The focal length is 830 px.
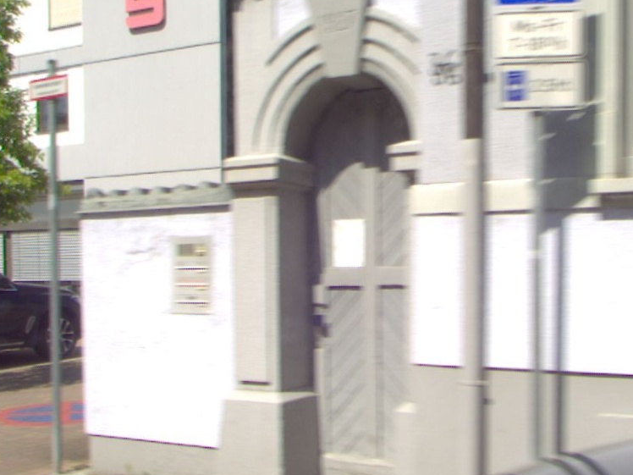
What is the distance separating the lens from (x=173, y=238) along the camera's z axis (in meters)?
5.79

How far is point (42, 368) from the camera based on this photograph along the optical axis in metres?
12.1

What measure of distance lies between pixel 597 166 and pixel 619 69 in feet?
1.58

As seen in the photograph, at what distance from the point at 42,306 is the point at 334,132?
353 inches

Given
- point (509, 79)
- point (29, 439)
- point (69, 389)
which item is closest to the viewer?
point (509, 79)

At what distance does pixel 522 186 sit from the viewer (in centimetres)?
433

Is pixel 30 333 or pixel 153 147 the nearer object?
pixel 30 333

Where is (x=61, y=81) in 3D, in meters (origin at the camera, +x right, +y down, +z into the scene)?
(-1.81, -1.07, 6.23)

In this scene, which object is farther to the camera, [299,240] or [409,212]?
[299,240]

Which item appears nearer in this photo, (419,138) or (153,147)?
(419,138)

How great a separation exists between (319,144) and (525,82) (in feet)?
6.18

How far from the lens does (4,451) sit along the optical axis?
6756mm

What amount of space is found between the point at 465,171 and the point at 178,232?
2.18 metres

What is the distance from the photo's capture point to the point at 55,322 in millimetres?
13641

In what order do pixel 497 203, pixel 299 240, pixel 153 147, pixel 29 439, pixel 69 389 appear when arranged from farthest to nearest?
pixel 153 147
pixel 69 389
pixel 29 439
pixel 299 240
pixel 497 203

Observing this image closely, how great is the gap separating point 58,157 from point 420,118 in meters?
18.9

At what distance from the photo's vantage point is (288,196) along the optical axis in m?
5.41

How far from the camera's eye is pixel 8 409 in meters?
8.77

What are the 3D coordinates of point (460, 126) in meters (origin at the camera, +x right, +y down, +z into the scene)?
(0.80, -0.59, 4.57)

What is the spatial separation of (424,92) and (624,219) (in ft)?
4.31

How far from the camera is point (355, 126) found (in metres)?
5.41

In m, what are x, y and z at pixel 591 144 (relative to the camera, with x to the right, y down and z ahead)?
(1.40, -0.45, 4.14)

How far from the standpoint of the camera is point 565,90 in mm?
4268
